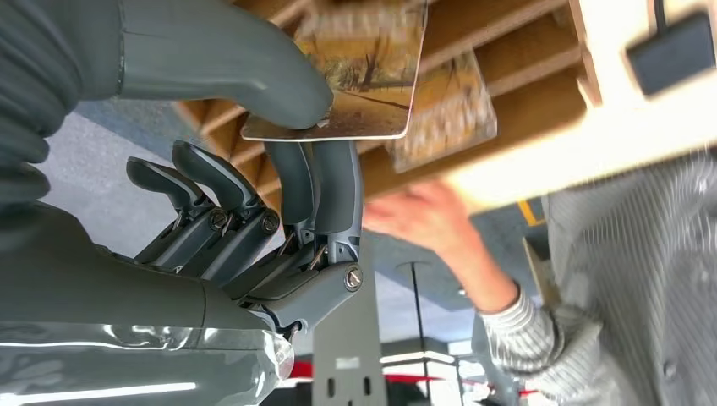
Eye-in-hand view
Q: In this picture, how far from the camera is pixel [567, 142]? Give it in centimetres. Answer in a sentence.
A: The estimated depth of pixel [567, 142] from the camera is 36.1 centimetres.
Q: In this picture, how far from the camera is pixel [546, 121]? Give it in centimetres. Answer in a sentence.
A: The estimated depth of pixel [546, 121] from the camera is 20.4 centimetres.
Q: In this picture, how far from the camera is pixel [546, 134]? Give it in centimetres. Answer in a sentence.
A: The estimated depth of pixel [546, 134] from the camera is 20.2 centimetres.
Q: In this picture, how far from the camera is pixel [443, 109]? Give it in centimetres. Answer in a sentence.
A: The estimated depth of pixel [443, 109] from the camera is 21.1 centimetres.
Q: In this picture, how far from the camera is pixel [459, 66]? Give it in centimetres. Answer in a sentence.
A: The estimated depth of pixel [459, 66] from the camera is 21.5 centimetres.
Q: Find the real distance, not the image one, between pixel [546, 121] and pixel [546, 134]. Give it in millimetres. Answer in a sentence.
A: The distance of pixel [546, 121] from pixel [546, 134] is about 8 millimetres.
